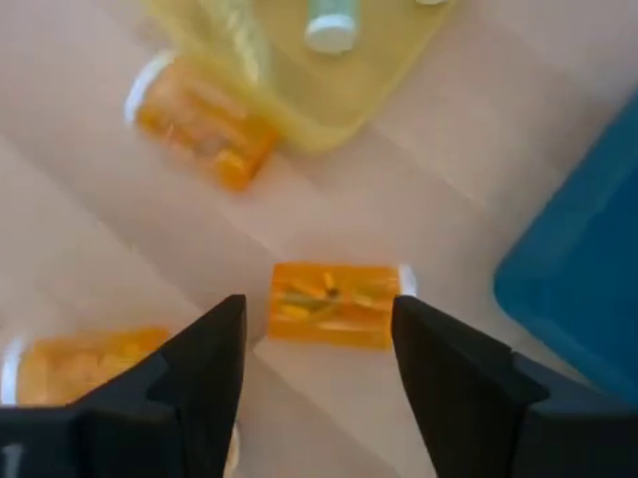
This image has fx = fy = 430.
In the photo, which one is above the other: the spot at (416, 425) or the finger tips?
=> The finger tips.
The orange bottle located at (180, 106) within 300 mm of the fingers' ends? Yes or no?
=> Yes.
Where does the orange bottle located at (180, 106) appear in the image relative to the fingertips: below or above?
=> Above.
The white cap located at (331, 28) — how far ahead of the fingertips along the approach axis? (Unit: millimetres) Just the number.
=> 152
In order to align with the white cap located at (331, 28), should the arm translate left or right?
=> right
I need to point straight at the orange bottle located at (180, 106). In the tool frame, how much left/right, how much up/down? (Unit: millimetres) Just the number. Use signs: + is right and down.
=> (-61, -44)
